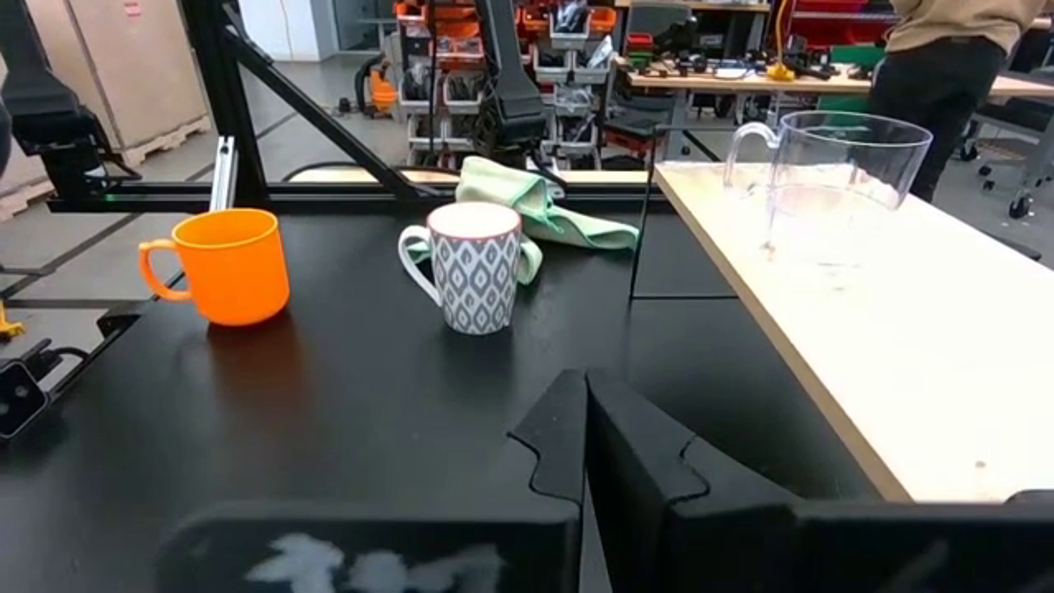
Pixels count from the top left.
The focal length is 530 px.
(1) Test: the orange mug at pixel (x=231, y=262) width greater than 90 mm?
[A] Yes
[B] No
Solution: [A] Yes
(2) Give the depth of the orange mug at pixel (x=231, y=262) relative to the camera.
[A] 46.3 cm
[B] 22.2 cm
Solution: [A] 46.3 cm
